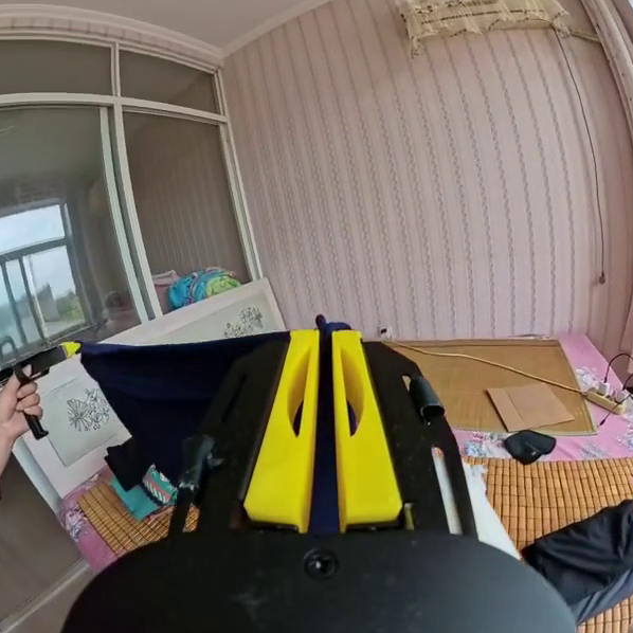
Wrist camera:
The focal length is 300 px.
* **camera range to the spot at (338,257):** 1.97 meters
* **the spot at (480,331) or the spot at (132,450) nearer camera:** the spot at (132,450)
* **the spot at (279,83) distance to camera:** 1.71 meters
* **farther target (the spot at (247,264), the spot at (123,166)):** the spot at (247,264)
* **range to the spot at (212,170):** 2.01 meters
